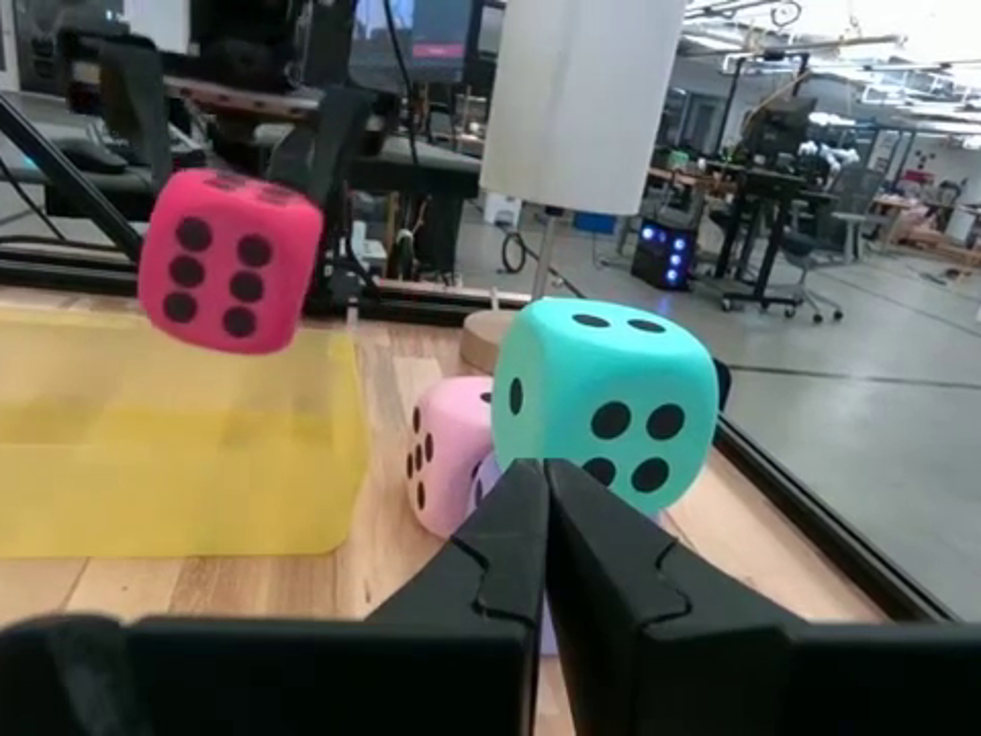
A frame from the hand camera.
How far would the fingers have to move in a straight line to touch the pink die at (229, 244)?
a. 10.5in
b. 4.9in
a. 10.5in
